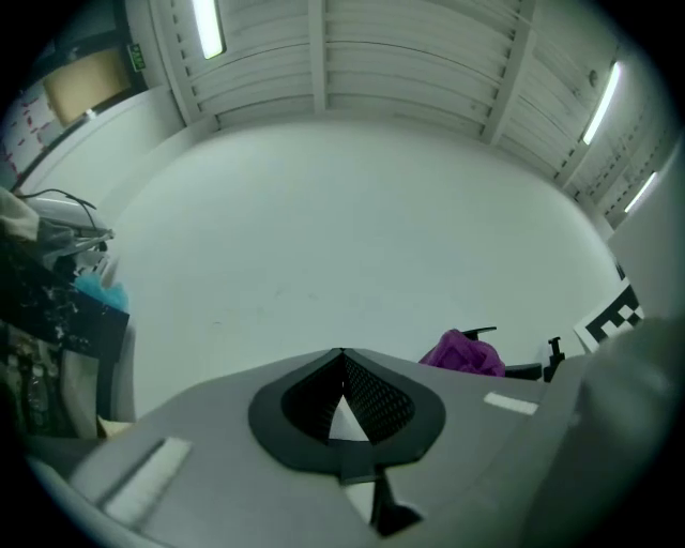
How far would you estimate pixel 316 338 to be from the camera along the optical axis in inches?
11.00

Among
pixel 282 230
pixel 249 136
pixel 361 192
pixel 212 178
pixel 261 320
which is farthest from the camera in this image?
pixel 249 136

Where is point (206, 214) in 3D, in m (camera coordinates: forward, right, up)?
(0.465, -0.494, 0.208)

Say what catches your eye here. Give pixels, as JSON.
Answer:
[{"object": "cloth", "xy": [465, 353]}]

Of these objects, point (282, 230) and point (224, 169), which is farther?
point (224, 169)

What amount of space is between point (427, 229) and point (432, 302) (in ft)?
0.69

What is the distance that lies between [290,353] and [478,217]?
0.67 m

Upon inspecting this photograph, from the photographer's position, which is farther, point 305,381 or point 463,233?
point 463,233

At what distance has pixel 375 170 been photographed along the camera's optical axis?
566mm

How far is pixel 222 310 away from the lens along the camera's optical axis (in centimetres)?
29.9

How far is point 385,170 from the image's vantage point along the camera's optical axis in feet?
1.87

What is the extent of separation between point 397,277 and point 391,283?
0.02m

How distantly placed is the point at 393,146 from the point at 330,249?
2.547 feet

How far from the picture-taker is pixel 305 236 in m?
0.40

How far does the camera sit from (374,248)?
1.243ft

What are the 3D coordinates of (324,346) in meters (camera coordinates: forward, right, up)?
(0.273, -0.032, -0.133)

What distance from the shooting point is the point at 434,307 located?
306 millimetres

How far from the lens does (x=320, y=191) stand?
498mm
